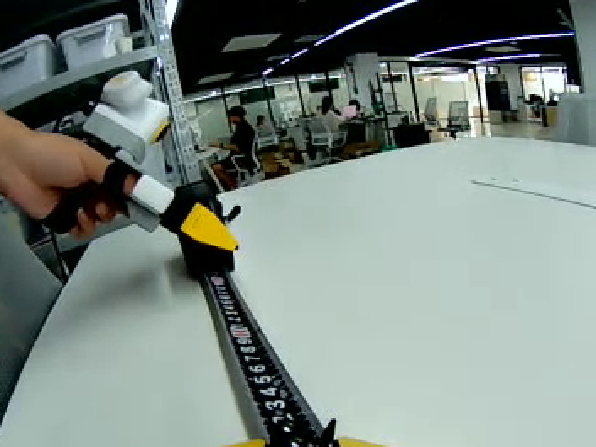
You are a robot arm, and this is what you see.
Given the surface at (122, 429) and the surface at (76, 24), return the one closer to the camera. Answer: the surface at (122, 429)
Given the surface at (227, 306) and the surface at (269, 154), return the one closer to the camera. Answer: the surface at (227, 306)
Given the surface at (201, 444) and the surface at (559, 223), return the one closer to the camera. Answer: the surface at (201, 444)
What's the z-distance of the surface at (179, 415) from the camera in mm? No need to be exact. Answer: roughly 151 millimeters
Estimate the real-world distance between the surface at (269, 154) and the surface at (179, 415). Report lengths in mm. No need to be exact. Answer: roughly 5547 millimeters
